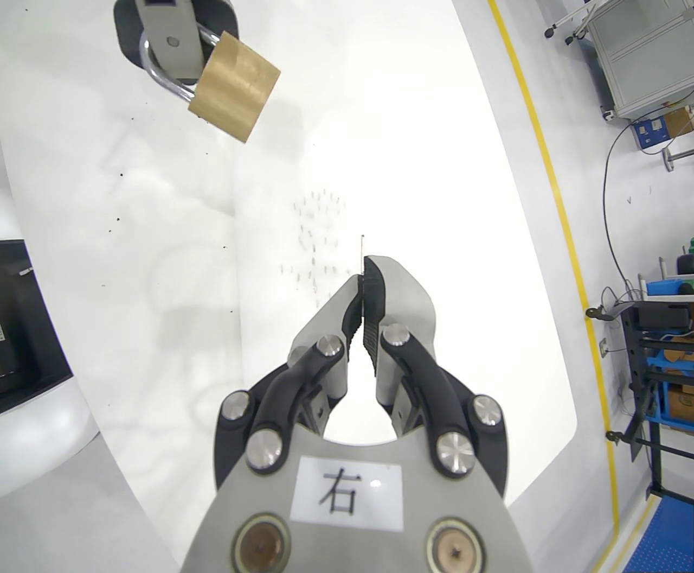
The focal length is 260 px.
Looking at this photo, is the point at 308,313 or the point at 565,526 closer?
the point at 308,313

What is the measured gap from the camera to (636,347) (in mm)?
1714

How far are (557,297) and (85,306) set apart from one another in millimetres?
2118

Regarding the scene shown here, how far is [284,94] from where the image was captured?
0.276 meters

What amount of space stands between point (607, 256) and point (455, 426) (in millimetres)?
2768

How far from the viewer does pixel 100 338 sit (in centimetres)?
20.8

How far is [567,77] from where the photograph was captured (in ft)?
6.443

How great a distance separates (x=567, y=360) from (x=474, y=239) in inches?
73.78

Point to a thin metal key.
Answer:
(362,247)

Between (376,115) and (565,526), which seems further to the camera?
(565,526)

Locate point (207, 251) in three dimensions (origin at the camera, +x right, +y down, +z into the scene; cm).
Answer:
(-14.0, -2.3, 24.2)

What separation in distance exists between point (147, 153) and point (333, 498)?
0.995 feet

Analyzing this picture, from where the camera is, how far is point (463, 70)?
0.386 m

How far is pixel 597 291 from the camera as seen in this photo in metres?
1.863

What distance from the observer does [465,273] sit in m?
0.358

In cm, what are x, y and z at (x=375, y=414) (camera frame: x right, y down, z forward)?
(2.6, 15.9, 29.3)

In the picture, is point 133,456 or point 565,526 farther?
point 565,526

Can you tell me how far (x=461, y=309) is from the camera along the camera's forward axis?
1.153ft
